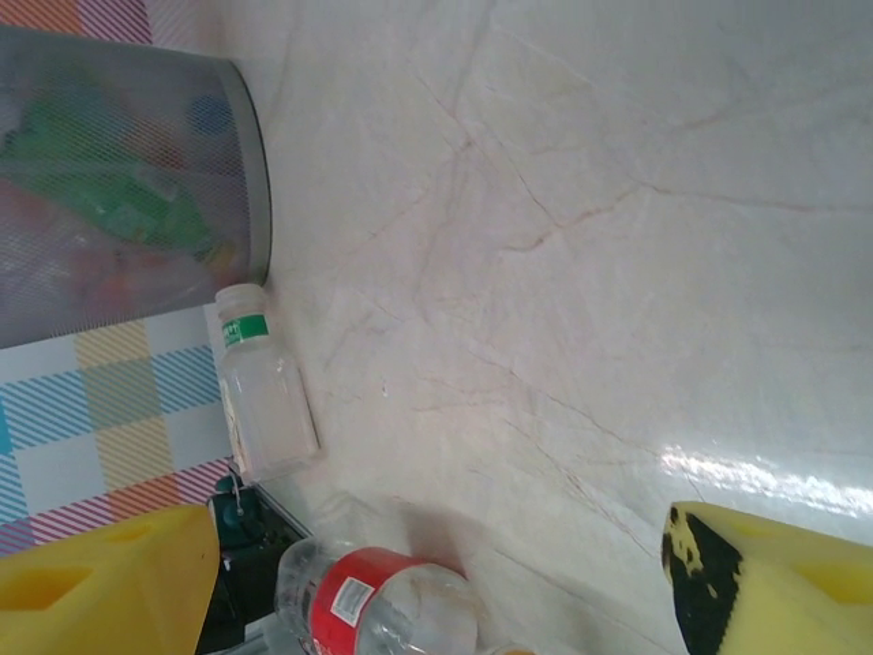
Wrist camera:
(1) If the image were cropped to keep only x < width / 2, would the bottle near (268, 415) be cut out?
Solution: no
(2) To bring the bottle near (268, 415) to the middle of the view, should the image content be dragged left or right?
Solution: right
